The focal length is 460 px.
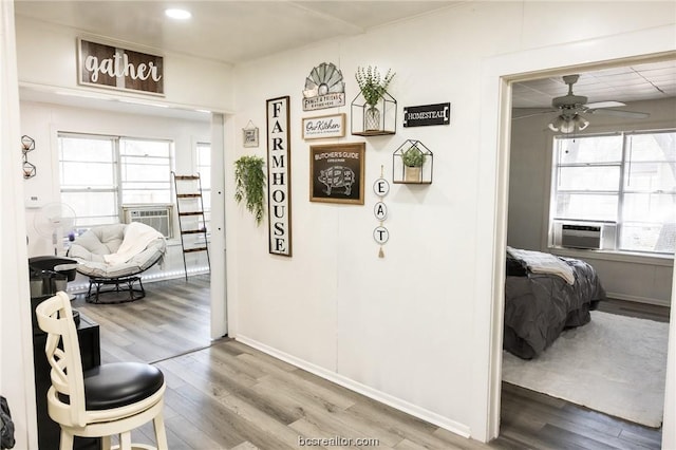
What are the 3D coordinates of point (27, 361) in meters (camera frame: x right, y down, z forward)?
(-1.24, 0.55, 1.83)

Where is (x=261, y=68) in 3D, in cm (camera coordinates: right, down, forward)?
(-65, -133, 388)

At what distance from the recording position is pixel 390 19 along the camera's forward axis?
2.89 meters

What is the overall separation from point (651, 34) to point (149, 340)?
4409mm

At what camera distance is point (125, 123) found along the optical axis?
6629mm

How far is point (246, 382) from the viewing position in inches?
135

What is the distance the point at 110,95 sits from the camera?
11.2 ft

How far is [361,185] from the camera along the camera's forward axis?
10.5 ft

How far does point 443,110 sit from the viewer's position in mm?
2732

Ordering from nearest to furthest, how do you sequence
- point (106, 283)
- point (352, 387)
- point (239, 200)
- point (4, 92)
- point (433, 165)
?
point (4, 92)
point (433, 165)
point (352, 387)
point (239, 200)
point (106, 283)

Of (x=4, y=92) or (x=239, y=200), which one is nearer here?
(x=4, y=92)

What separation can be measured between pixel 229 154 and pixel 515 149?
4.57 m

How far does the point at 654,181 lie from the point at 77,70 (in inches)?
255

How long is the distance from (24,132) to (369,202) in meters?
4.93

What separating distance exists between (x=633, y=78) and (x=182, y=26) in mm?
4219

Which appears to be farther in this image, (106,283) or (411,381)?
(106,283)

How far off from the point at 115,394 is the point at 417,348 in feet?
5.91

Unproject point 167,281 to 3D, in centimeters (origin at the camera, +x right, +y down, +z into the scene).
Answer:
(-260, 86, 698)

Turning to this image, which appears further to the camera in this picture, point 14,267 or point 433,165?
point 433,165

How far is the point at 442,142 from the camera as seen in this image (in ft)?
9.05

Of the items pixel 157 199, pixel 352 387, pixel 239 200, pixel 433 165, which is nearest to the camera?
pixel 433 165

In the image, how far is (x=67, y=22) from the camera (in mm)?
3016

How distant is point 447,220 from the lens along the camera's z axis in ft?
9.09
